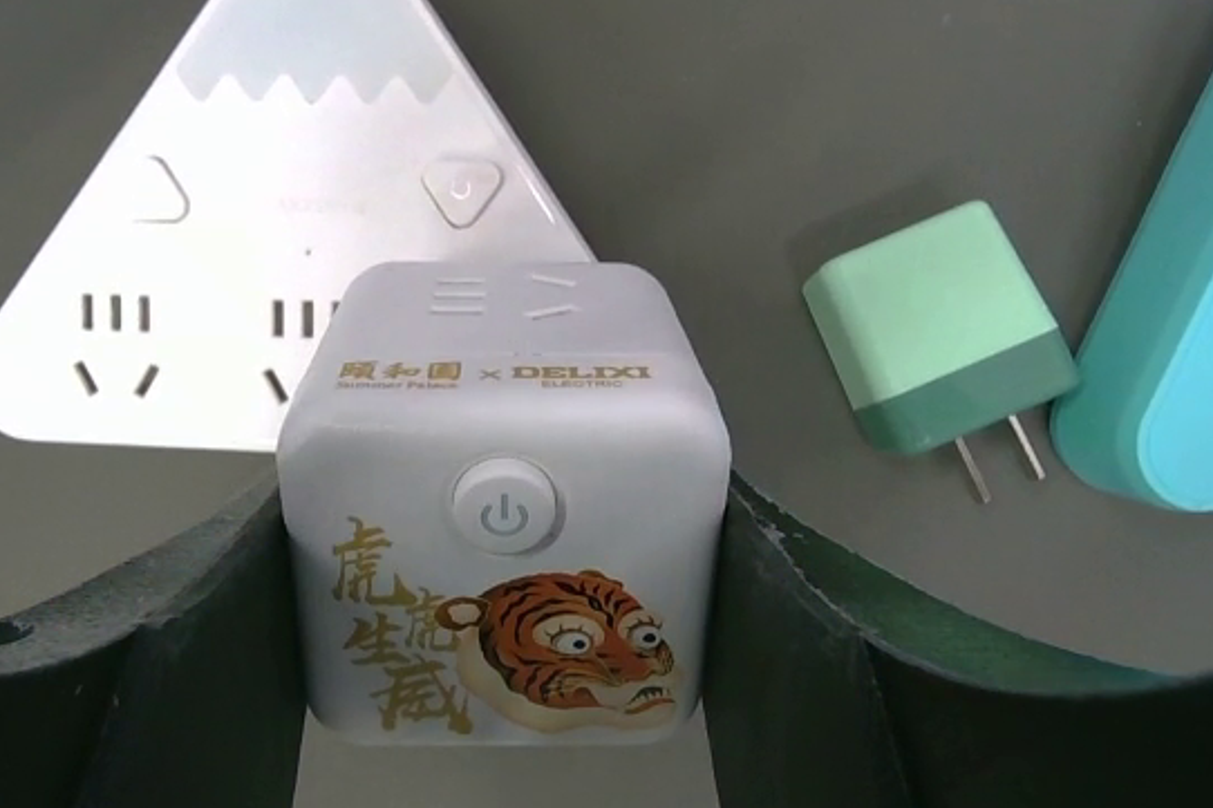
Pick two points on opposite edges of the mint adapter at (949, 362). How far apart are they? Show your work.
Real size: about 4.3 cm
Endpoints: (851, 406), (1052, 318)
Size in pixels = sqrt((1052 - 851)^2 + (406 - 318)^2) = 219 px
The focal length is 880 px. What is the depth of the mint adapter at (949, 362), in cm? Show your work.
Distance from the camera = focal length * real size / size in pixels = 880 * 4.3 / 219 = 17.3 cm
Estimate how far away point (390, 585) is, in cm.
11.2
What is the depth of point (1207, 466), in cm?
16.9
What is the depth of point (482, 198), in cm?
17.6
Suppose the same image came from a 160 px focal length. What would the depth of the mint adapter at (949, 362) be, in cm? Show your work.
Distance from the camera = focal length * real size / size in pixels = 160 * 4.3 / 219 = 3.1 cm
